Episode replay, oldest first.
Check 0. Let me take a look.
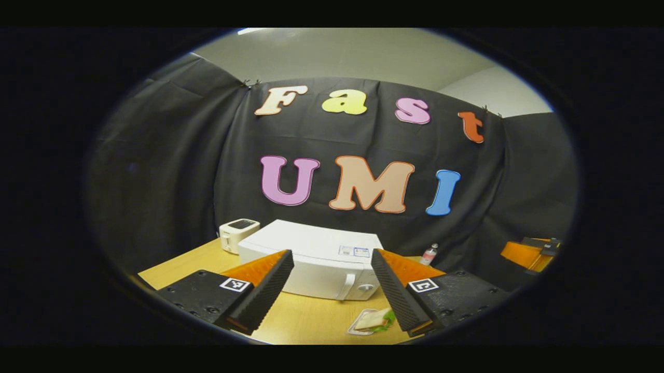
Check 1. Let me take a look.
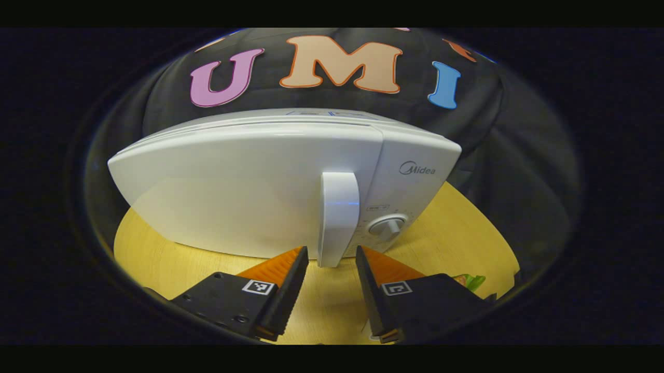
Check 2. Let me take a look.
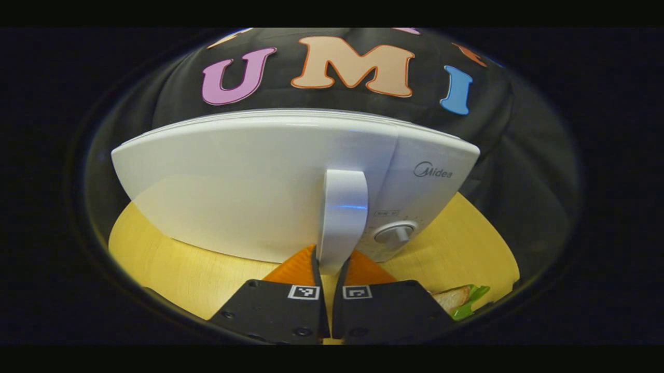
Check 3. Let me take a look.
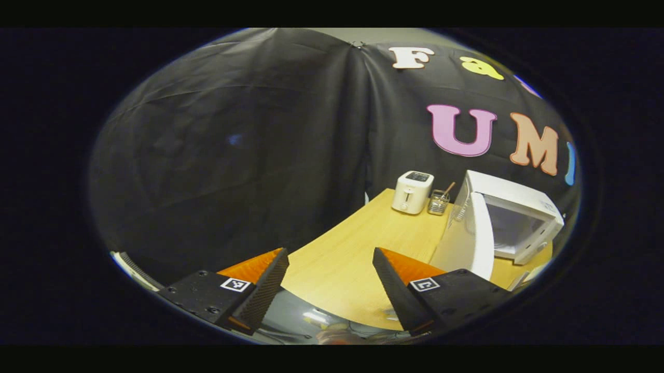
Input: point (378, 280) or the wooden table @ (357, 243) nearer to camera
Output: point (378, 280)
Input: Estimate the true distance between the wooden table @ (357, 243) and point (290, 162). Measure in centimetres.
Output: 38.0 centimetres
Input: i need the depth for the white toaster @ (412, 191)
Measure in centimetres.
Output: 52.8 centimetres
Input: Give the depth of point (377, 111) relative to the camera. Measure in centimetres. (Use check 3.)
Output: 70.4 centimetres
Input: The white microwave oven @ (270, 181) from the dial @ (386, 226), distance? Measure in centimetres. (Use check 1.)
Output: 12.2 centimetres
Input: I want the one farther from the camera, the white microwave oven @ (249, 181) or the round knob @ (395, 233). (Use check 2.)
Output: the round knob
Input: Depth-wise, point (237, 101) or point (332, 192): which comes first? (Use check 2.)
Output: point (332, 192)
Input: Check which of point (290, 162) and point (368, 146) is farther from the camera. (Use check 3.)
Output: point (368, 146)
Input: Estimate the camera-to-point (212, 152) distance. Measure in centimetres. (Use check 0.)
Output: 73.9 centimetres
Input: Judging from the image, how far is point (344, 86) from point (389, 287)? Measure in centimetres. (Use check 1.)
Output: 51.4 centimetres
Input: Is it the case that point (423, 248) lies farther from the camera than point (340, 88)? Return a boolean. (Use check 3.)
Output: false
